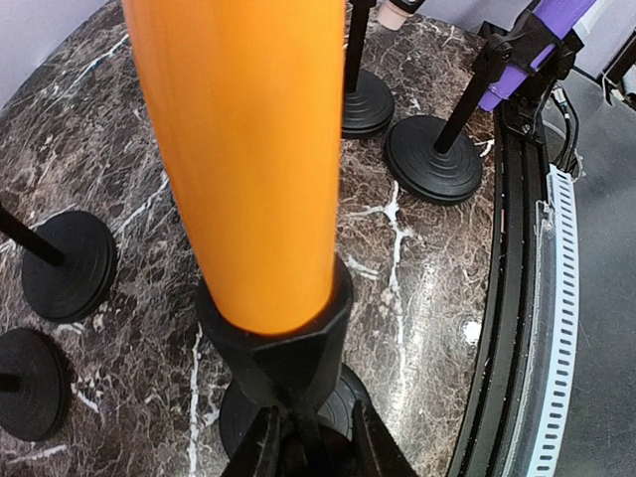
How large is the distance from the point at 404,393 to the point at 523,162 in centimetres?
31.5

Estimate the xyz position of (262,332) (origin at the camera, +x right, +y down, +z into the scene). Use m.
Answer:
(-0.010, 0.020, 0.073)

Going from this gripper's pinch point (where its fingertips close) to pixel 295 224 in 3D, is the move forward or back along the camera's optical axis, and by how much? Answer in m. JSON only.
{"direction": "back", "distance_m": 0.035}

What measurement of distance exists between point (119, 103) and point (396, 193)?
0.345m

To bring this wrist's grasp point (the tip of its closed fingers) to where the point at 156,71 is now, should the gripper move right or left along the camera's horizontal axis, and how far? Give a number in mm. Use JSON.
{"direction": "left", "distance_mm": 24}

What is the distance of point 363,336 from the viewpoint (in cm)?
27.1

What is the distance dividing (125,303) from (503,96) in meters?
0.377

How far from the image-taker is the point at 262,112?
43 millimetres

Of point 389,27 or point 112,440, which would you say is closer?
point 112,440

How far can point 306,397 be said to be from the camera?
0.083m

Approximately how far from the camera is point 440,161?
1.052 ft

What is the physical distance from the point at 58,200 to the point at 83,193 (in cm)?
3.5

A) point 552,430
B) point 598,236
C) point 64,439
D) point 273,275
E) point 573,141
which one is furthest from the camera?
point 573,141

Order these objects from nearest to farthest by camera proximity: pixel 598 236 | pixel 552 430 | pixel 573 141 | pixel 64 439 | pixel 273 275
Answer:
pixel 273 275, pixel 64 439, pixel 552 430, pixel 598 236, pixel 573 141

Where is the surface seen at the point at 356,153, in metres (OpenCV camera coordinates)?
(0.048, -0.089, 0.343)

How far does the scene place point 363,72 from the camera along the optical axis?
1.216ft

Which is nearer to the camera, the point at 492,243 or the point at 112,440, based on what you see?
the point at 112,440

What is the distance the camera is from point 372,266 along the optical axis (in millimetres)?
295

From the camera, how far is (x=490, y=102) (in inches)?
10.15

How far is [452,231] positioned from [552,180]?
183 millimetres

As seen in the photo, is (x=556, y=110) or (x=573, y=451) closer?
(x=573, y=451)

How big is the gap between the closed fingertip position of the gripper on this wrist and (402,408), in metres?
0.192

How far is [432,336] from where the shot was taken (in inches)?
10.77

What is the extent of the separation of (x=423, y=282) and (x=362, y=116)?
0.592ft

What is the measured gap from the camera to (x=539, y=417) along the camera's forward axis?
0.242m

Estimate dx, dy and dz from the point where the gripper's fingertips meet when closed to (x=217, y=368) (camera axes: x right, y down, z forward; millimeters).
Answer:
(-76, 48, 160)

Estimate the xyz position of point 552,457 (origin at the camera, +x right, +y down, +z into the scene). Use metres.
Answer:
(0.236, 0.212, 0.226)
